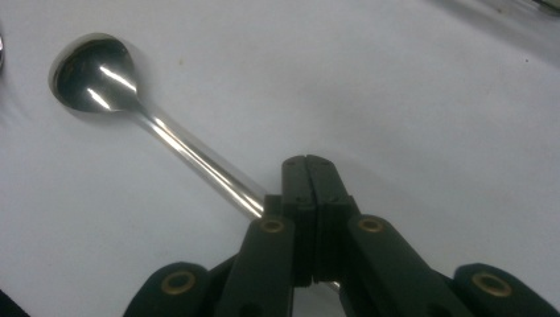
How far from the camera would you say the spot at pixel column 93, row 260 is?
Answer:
Roughly 115 millimetres from the viewpoint.
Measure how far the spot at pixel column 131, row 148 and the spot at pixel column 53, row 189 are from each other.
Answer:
My estimate is 36 millimetres.
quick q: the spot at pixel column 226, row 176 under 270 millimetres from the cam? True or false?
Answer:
true
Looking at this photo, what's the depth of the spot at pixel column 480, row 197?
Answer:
Looks like 117 millimetres.
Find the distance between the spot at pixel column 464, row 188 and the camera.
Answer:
118 millimetres from the camera.
